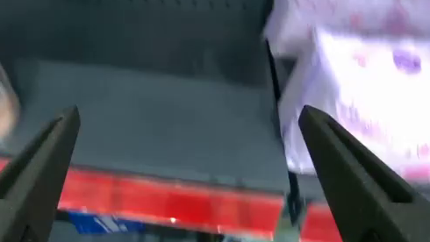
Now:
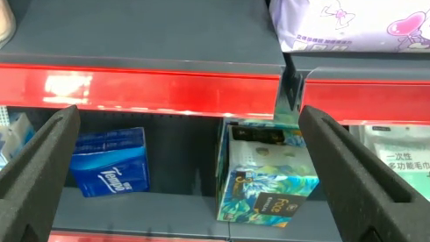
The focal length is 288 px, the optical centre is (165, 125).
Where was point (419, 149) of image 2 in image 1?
hidden
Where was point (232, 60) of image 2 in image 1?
[236, 178]
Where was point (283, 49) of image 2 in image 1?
[289, 168]
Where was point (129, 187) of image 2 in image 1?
[125, 228]
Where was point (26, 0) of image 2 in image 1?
[33, 72]
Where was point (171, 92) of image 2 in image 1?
[170, 204]
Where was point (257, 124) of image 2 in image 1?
hidden
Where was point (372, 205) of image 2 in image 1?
on the gripper
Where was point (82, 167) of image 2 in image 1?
hidden
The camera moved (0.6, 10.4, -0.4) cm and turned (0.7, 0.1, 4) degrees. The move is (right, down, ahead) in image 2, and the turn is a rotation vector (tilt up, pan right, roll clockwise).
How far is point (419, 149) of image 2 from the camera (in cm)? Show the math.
Match in image 1: hidden, so can't triangulate
Estimated depth ≈ 56.7 cm
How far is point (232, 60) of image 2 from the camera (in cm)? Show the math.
Match in image 1: (236, 178)
Lens distortion: small
With the camera's turn undone = (236, 178) rotated by (-0.7, -0.1, -4) degrees = (239, 177)
Shift in y = 177 - 60 = 117 px
Pixels from centre = 177 - 125 = 52 px
Depth = (focal length × move down - pixels from centre × move ahead) / shift = (288 × 10.4 - 52 × (-0.4)) / 117 = (2995.2 - (-20.8)) / 117 = 3016 / 117 = 25.8 cm
